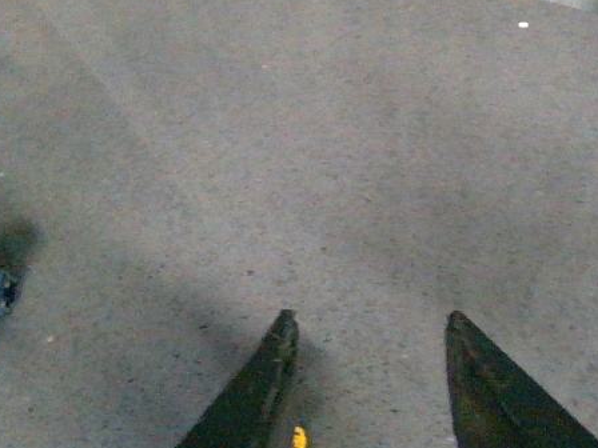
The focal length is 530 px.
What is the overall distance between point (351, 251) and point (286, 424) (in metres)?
0.291

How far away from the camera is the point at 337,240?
1.269 ft

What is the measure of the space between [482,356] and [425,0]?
1.645ft

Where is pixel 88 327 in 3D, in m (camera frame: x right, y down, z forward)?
(-0.152, 0.075, 0.394)

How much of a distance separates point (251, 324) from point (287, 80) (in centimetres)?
23.7

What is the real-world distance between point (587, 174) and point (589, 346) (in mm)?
129

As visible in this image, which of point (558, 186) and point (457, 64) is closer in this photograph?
point (558, 186)

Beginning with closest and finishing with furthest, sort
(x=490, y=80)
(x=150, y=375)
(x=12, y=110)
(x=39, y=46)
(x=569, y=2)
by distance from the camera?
1. (x=150, y=375)
2. (x=490, y=80)
3. (x=569, y=2)
4. (x=12, y=110)
5. (x=39, y=46)

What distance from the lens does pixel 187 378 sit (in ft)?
1.171

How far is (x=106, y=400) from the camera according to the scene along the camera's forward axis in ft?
1.186

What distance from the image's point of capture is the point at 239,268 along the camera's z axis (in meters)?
0.393

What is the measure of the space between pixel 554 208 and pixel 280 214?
0.198 metres

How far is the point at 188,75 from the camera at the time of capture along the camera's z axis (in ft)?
1.724

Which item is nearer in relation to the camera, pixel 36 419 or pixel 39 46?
pixel 36 419

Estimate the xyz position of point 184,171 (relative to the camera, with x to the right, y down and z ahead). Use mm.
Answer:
(-96, -45, 456)

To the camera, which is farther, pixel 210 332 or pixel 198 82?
pixel 198 82

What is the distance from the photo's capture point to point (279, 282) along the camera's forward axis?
0.380 meters

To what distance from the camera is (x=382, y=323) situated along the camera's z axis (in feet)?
1.134

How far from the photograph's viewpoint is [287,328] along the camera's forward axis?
9.2 cm

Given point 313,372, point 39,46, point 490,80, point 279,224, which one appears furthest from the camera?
point 39,46

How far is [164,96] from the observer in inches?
20.26

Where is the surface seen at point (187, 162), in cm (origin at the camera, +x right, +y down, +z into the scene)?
(-9.5, -5.4, 46.1)

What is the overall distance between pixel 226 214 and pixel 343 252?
0.336ft
